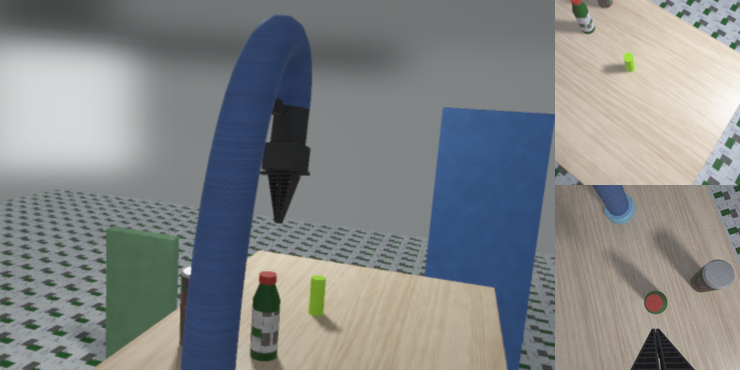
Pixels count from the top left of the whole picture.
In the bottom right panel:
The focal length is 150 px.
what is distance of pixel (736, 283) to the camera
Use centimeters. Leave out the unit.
38.0
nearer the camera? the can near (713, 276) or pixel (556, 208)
can near (713, 276)
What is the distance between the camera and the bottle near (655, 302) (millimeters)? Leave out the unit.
254
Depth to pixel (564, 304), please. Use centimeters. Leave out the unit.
42.5
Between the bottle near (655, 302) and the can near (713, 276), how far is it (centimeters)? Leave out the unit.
10.8
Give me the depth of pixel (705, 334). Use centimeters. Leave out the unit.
37.0
